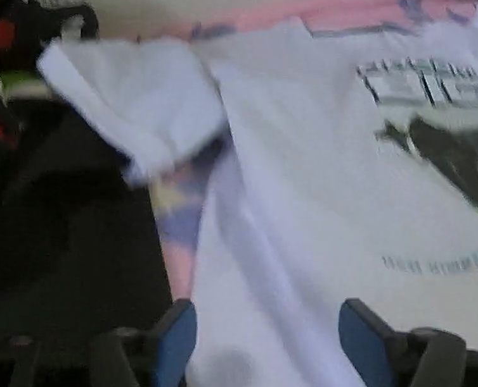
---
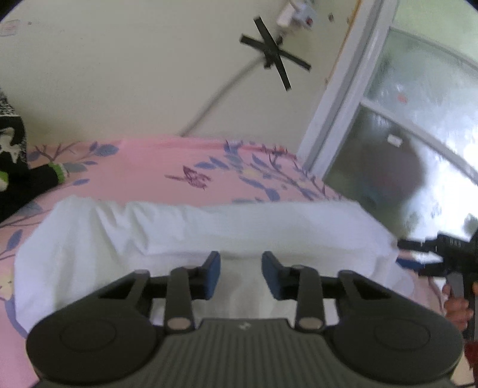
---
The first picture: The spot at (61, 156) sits 10.0 in from the camera.
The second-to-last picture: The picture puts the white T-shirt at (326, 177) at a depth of 11.3 in.
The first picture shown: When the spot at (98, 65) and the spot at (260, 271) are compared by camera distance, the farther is the spot at (98, 65).
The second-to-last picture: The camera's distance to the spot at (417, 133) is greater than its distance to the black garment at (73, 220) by 2.6 in.
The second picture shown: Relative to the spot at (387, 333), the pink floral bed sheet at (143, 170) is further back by 10.6 in.
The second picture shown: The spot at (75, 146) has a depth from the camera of 11.2 in.
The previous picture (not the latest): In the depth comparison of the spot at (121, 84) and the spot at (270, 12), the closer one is the spot at (121, 84).
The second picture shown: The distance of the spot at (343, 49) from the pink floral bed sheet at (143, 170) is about 25.1 in.
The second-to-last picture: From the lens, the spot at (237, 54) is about 17.9 in away.
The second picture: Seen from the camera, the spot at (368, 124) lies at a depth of 20.4 in.
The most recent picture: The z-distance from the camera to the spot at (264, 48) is 15.1 in.
